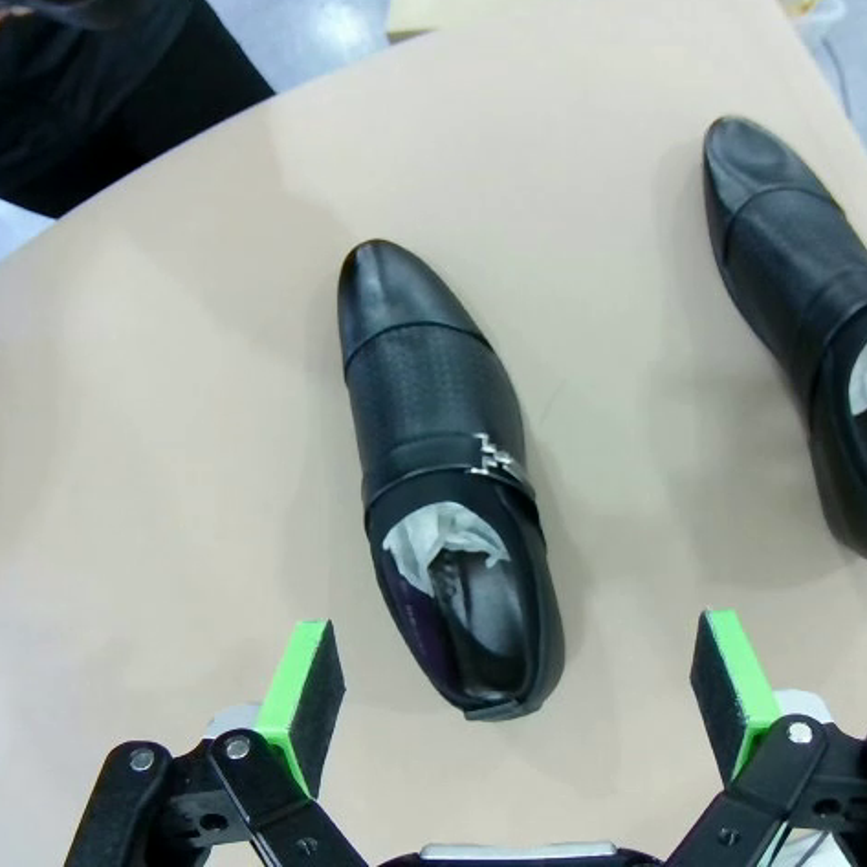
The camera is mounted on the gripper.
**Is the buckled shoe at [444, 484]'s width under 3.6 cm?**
Nope

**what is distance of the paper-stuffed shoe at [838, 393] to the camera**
28.1 cm

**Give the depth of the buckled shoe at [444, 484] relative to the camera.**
29.5 cm

